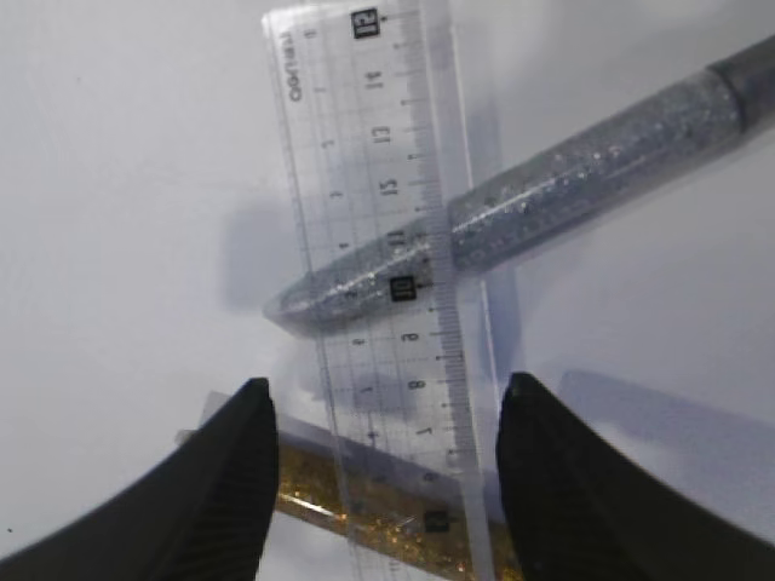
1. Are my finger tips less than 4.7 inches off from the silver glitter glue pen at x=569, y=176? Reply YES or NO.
YES
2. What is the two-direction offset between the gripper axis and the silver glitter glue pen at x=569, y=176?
1.4 inches right and 1.7 inches up
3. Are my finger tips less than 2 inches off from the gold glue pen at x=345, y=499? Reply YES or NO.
YES
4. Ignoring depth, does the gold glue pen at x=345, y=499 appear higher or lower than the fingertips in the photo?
lower
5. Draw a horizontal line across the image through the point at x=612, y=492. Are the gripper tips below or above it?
above
